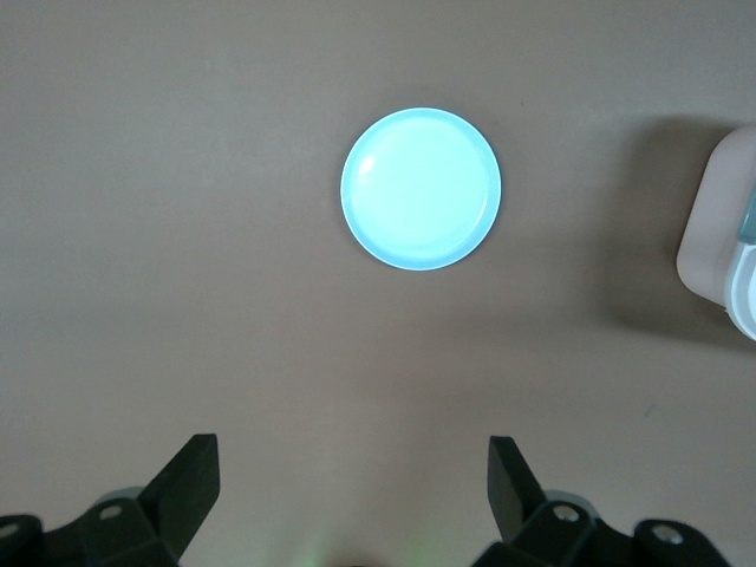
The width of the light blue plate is 186 millimeters.
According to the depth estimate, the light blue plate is 540 millimeters from the camera.
